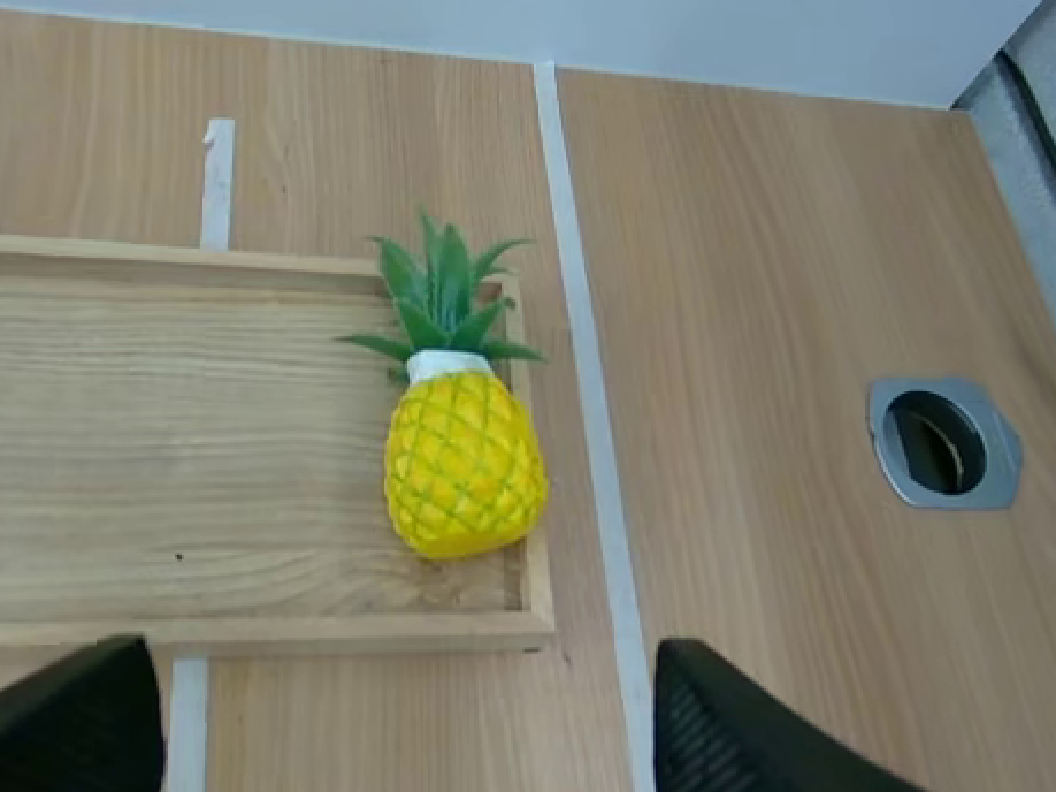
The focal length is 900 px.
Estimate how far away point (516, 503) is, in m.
0.30
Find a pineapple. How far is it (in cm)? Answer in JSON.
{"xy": [463, 457], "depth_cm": 30.0}
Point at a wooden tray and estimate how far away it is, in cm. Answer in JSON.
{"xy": [54, 440], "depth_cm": 33.0}
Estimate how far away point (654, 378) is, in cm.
40.9
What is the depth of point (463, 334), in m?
0.33
